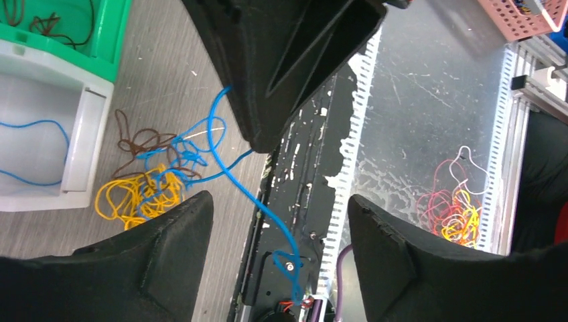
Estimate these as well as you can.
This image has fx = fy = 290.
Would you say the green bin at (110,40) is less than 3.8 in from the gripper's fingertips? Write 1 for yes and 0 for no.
0
